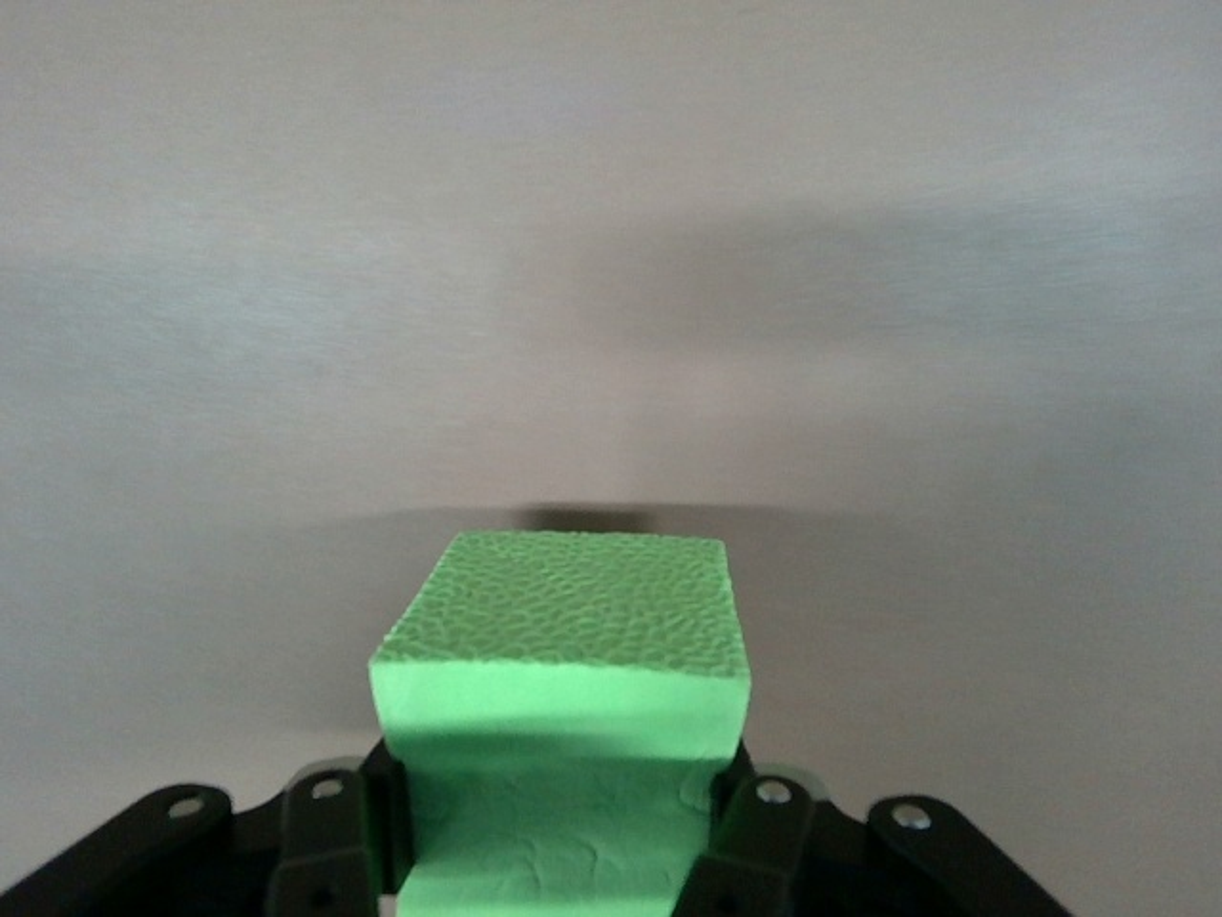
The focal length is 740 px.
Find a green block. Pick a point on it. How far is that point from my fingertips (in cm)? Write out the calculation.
Where the fingertips would meet: at (570, 746), depth ~ 16.4 cm
Green block: at (562, 679), depth ~ 12.1 cm
Forward = object depth - fingertip depth = 12.1 - 16.4 = -4.3 cm
Right of the fingertips ~ 0.1 cm
Down from the fingertips ~ -2.8 cm
Straight-line distance = sqrt(forward**2 + right**2 + down**2) = sqrt((-4.3)**2 + 0.1**2 + (-2.8)**2) = 5.1 cm
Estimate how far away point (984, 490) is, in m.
0.201
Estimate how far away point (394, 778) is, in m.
0.124
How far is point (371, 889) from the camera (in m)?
0.086
